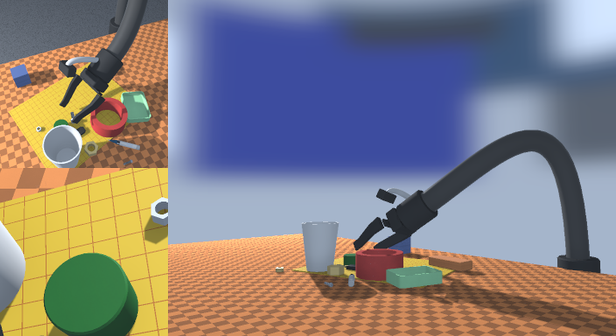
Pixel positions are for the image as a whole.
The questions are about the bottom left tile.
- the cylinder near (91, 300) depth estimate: 14.6 cm
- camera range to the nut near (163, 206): 18.6 cm
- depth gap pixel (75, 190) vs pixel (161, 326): 6.5 cm
